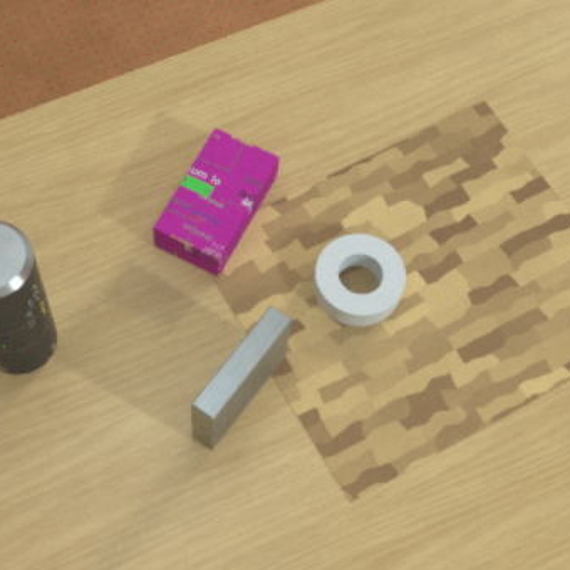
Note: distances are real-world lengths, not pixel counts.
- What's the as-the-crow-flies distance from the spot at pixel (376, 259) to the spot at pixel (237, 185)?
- 113mm.
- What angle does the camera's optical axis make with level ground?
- 64 degrees.
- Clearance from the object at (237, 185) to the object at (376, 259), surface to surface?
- 59mm.
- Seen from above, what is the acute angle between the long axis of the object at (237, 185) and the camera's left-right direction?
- 64 degrees.
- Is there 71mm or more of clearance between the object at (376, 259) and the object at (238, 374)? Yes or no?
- No.
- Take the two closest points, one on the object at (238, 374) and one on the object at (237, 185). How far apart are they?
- 61mm.
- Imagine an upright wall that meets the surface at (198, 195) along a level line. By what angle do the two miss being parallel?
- 90 degrees.
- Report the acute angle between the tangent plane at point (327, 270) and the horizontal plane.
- 0 degrees.
